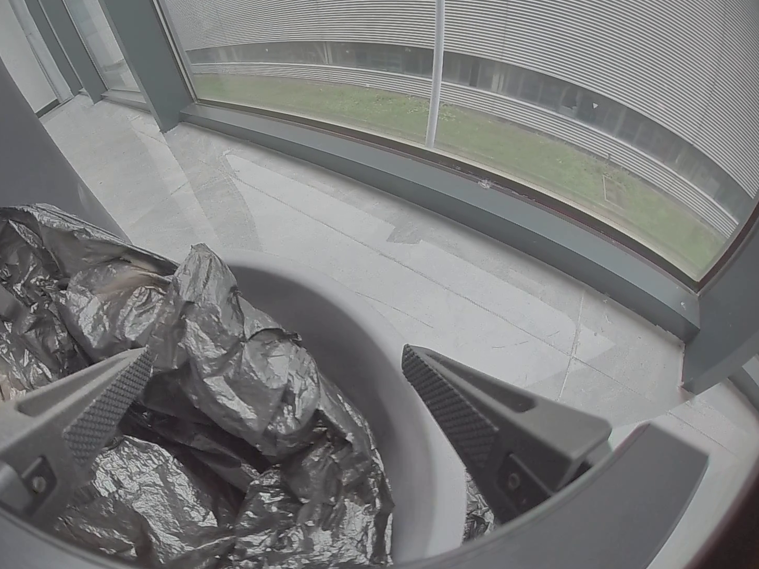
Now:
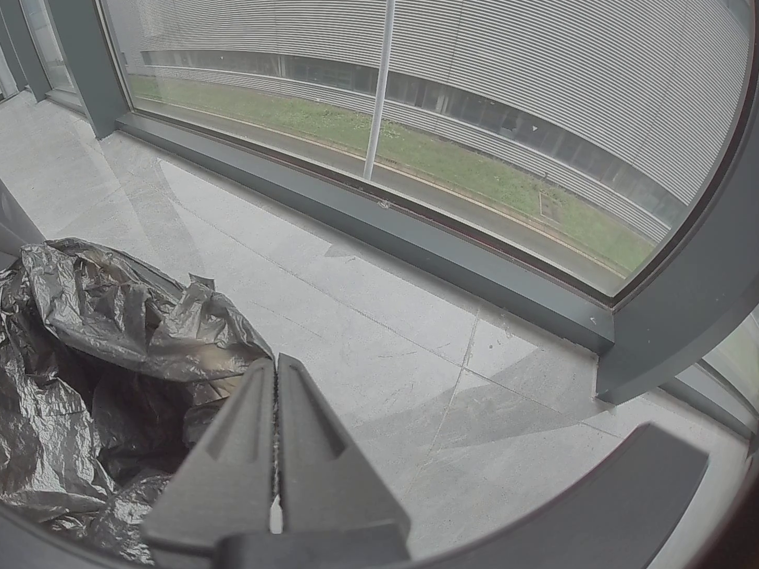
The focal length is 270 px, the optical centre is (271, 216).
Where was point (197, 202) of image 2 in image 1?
[280, 189]
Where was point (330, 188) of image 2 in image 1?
[425, 169]
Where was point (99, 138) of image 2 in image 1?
[164, 131]
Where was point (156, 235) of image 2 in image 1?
[239, 223]
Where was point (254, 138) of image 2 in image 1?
[334, 120]
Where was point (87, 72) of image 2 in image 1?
[147, 65]
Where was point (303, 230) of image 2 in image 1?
[400, 214]
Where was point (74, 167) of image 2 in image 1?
[141, 161]
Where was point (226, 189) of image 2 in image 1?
[309, 174]
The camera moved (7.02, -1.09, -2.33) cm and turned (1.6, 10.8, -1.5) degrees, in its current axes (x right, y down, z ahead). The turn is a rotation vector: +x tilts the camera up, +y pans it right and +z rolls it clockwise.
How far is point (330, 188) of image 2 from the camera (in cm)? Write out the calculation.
Same point in image 1: (425, 169)
Lens distortion: too large to triangulate
Depth by eye: about 47.3 cm
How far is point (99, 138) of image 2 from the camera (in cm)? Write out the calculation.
Same point in image 1: (164, 131)
Lens distortion: too large to triangulate
Depth by eye: about 78.5 cm
